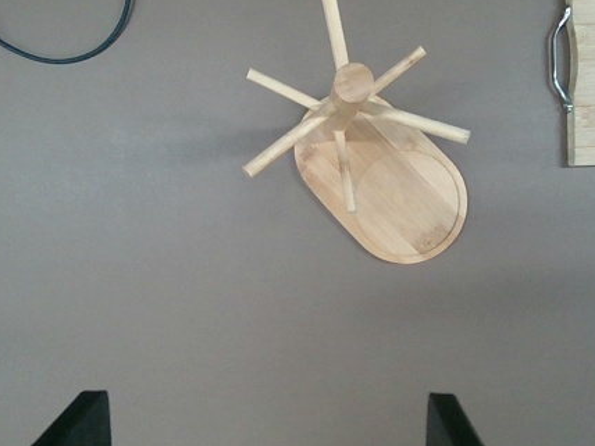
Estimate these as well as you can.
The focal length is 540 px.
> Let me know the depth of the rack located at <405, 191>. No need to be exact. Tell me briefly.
Roughly 0.60 metres from the viewpoint.
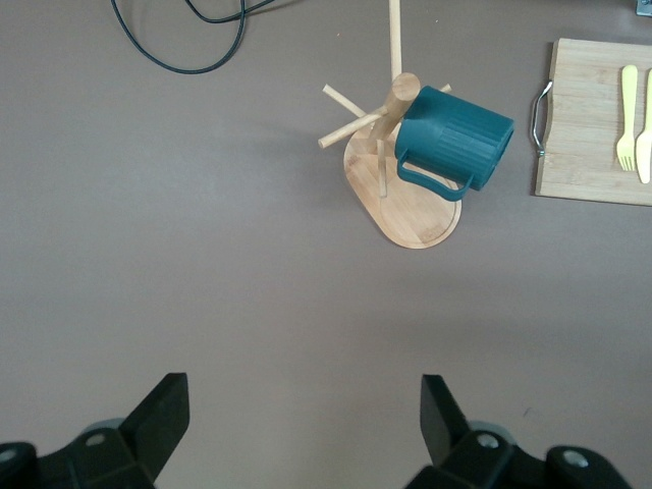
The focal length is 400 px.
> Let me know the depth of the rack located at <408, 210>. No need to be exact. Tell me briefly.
Roughly 0.62 metres from the viewpoint.
